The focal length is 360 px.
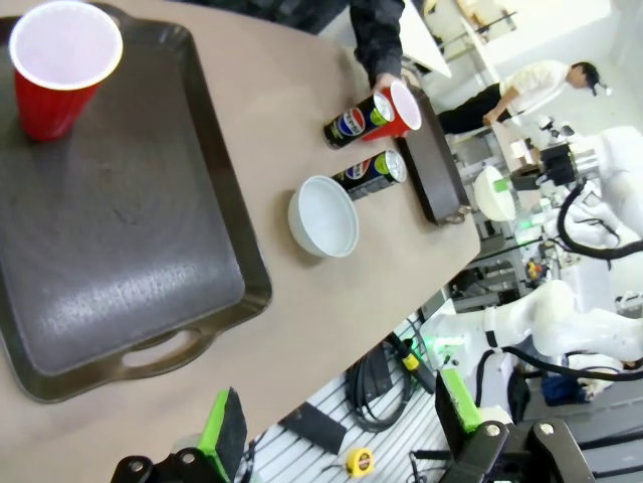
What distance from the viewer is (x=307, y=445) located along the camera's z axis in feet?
2.00

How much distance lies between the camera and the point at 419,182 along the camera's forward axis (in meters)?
0.81

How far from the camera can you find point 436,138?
971 mm

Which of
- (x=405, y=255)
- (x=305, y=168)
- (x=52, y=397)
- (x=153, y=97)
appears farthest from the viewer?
(x=405, y=255)

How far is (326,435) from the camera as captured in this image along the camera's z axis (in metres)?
0.62

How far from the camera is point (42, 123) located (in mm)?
242

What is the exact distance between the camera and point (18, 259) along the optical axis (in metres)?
0.24

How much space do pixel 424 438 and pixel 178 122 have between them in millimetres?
942

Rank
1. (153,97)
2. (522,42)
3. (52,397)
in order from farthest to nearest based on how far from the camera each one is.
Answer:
1. (522,42)
2. (153,97)
3. (52,397)

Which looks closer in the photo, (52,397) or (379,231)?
(52,397)

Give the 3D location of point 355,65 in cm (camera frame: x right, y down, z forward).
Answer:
(10.2, -44.9, 81.4)

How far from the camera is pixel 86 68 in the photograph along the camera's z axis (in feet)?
0.81

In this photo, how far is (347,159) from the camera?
2.182 feet

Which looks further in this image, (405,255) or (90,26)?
(405,255)

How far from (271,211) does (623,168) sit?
662 mm

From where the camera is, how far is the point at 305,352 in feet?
1.54

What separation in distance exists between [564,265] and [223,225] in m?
2.72

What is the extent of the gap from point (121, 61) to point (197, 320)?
12.32 inches

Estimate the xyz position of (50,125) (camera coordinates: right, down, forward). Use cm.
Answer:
(-23.3, -11.0, 25.0)

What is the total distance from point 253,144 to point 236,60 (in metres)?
0.15

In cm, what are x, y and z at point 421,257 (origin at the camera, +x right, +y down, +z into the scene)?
(23.3, 1.7, 76.5)

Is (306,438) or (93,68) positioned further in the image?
(306,438)

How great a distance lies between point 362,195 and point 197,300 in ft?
1.01
